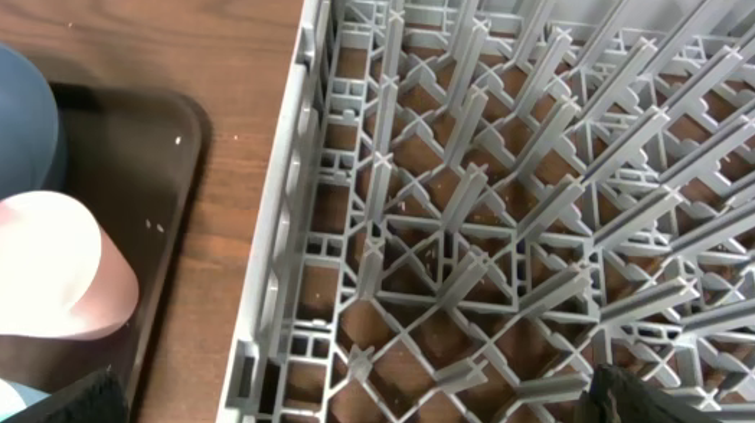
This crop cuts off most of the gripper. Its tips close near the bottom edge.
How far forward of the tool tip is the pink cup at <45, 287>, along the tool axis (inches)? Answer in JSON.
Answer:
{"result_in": 4.9}
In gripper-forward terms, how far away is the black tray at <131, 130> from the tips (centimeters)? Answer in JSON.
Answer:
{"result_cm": 29.3}
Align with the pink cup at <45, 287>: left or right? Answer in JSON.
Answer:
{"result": "left"}
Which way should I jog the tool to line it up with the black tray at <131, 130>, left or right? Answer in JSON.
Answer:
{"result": "left"}
